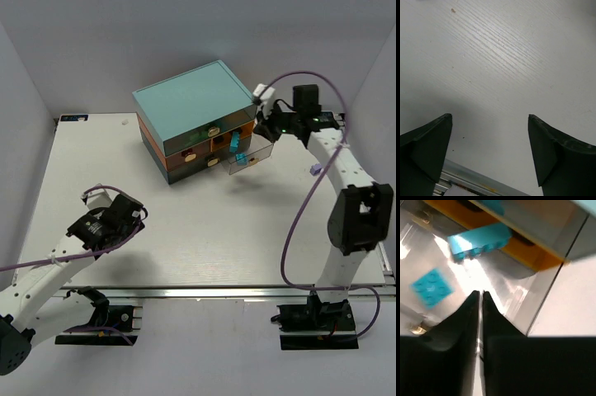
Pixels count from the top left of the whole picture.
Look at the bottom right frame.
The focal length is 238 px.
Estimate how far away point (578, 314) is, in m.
0.385
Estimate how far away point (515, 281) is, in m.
0.366
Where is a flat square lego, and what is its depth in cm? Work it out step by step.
Pixel: (434, 286)
Edge pixels: (418, 299), (444, 279)
Apparent size = √((444 - 418)² + (299 - 279)²) = 33 px
Actual size ≈ 3.2 cm
Distance from the camera = focal length × actual size / apparent size = 238 × 3.2 / 33 = 23.1 cm
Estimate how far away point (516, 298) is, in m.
0.365
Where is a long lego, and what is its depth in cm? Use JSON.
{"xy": [479, 240], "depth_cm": 24.0}
